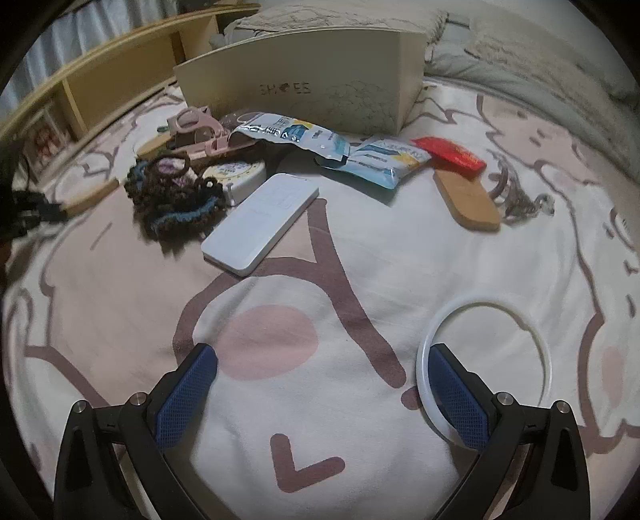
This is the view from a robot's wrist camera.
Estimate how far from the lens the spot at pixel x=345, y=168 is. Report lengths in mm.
162 millimetres
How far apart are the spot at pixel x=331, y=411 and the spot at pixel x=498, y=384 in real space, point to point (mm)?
77 millimetres
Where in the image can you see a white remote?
x=262, y=222
